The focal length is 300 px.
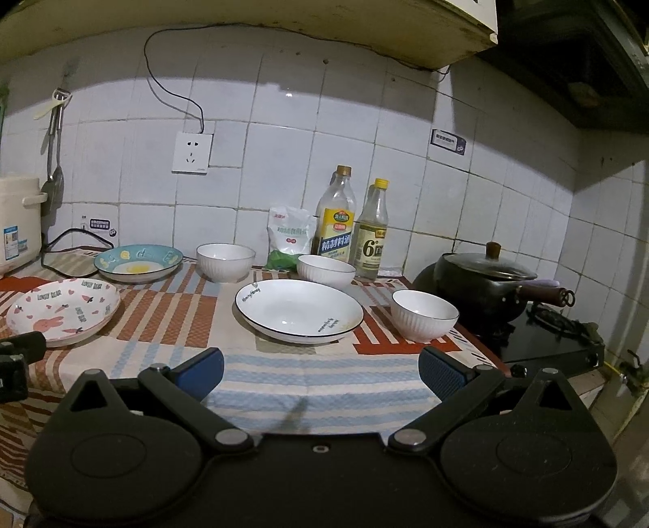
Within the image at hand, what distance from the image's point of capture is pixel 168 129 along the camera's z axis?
0.560 metres

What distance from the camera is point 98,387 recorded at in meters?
0.067

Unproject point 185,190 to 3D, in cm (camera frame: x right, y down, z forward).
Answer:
(-30.9, -20.8, 62.3)

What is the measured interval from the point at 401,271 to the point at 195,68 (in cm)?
74.3

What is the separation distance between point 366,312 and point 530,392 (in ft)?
1.606

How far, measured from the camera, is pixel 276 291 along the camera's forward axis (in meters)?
0.528

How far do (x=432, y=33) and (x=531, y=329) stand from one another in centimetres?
80.4

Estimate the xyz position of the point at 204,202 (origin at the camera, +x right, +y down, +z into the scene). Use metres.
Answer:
(-0.267, -0.182, 0.643)

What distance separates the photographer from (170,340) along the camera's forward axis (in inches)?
14.34

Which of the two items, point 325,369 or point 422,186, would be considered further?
point 422,186

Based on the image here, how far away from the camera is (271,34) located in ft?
1.714

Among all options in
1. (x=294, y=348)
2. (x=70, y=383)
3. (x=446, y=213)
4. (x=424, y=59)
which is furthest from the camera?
(x=446, y=213)

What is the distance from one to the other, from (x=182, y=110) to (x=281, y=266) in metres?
0.437

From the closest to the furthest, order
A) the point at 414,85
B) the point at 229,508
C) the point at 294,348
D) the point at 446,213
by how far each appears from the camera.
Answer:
the point at 229,508, the point at 294,348, the point at 414,85, the point at 446,213

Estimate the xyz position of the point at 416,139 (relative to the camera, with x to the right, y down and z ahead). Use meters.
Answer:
(0.246, -0.364, 0.687)

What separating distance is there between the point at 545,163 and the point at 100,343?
1.288 m

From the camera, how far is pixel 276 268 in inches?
27.12

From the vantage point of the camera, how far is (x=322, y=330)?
1.473 feet

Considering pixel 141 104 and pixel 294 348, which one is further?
pixel 141 104

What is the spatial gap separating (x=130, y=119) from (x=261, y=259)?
481 mm

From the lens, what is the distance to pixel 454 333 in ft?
1.721

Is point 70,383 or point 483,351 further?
point 483,351

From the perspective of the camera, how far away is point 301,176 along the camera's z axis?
0.670 m
